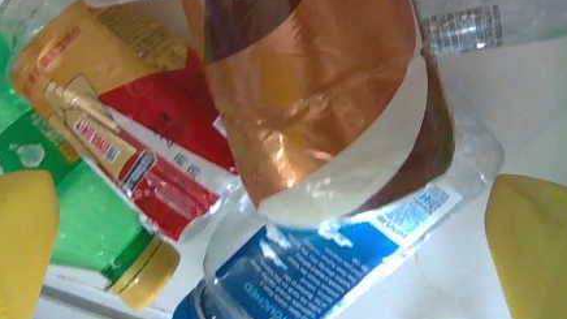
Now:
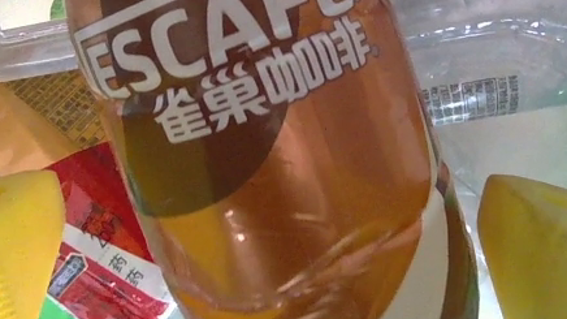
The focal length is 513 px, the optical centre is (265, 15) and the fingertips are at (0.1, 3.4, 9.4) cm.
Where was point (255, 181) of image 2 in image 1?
[291, 20]
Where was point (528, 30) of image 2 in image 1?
out of view
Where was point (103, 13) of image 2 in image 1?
out of view
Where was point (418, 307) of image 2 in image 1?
[400, 122]
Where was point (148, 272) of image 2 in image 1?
[205, 168]
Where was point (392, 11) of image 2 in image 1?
out of view
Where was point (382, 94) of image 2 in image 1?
out of view
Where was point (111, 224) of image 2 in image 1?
[177, 129]
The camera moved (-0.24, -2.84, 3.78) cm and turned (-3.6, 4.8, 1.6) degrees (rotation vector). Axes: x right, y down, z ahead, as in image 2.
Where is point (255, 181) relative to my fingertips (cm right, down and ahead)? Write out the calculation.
Same point in image 1: (291, 20)
Lens distortion: small
Corrected for the turn = (291, 20) rotated by (3.6, -4.8, -1.6) degrees = (248, -12)
Disparity in y = -12 − 181 = -193 px
Pixels from centre = -12 − 15 = -27 px
Depth = (focal length × move down − pixels from centre × move ahead) / disparity = (513 × (-2.84) − (-27) × 3.78) / (-193) = (-1456.92 − (-102.06)) / (-193) = -1354.86 / (-193) = 7.0 cm
Right of the camera = (x − centre x) × depth / focal length = (255 − 265) × 7.0 / 513 = -0.1 cm
Down from the camera = (y − centre y) × depth / focal length = (181 − 15) × 7.0 / 513 = 2.3 cm
From the fingertips = (right, down, depth) − fingertips = (-0.1, 2.3, 7.0) − (0.1, 3.4, 9.4) = (-0.2, -1.1, -2.4) cm
If I closed now, would that point be between the fingertips? no
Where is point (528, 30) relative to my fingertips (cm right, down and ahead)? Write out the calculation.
Same point in image 1: out of view, so can't triangulate
Depth ≈ 11.6 cm
Right of the camera = (x − centre x) × depth / focal length = (528 − 265) × 11.6 / 513 = 5.9 cm
Down from the camera = (y − centre y) × depth / focal length = (30 − 15) × 11.6 / 513 = 0.3 cm
From the fingertips = (right, down, depth) − fingertips = (5.9, 0.3, 11.6) − (0.1, 3.4, 9.4) = (5.8, -3.1, 2.2) cm
If I closed now, would that point be between the fingertips? no
